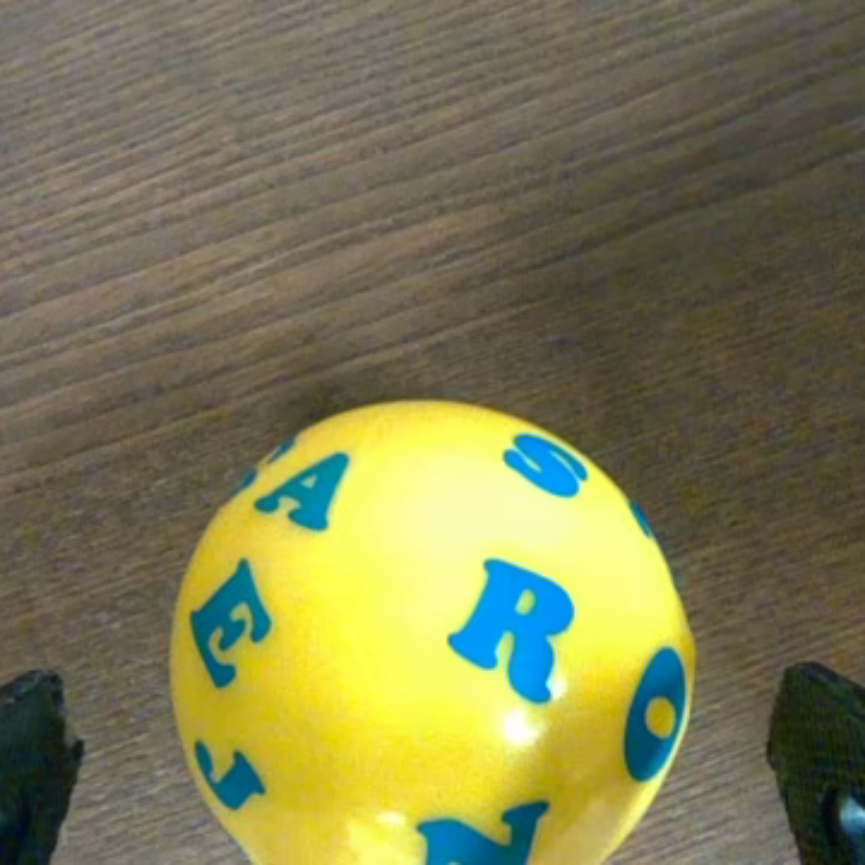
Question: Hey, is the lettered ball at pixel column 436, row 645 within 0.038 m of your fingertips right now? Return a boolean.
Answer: True

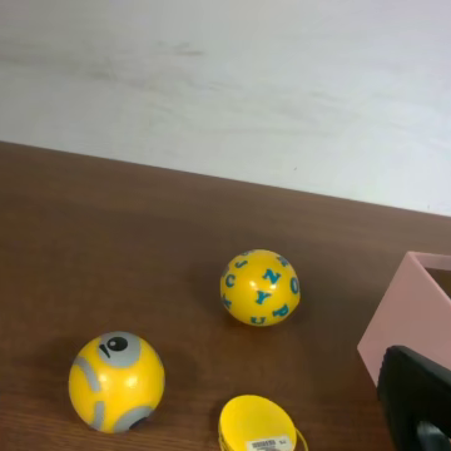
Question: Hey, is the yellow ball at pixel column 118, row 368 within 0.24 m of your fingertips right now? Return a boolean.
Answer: True

